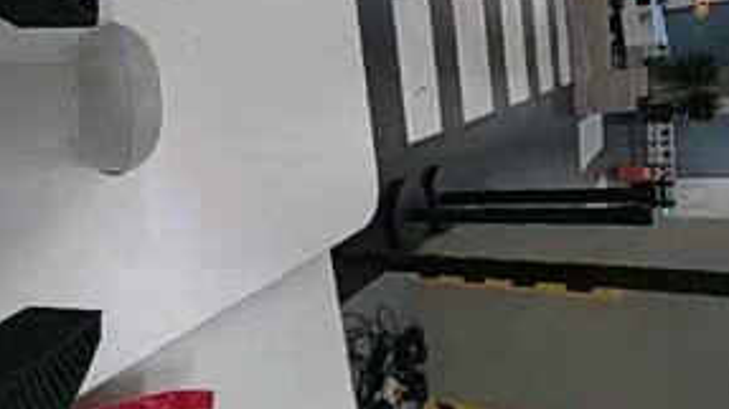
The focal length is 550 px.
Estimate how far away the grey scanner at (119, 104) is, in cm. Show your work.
Actual size ≈ 6.5 cm
Edges: (119, 26), (119, 174)
Size in the image = 174 - 26 = 148 px
Distance from the camera = focal length * actual size / size in the image = 550 * 6.5 / 148 = 24.2 cm
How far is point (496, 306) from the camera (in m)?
2.13
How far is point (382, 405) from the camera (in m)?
2.01
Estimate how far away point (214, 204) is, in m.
0.36
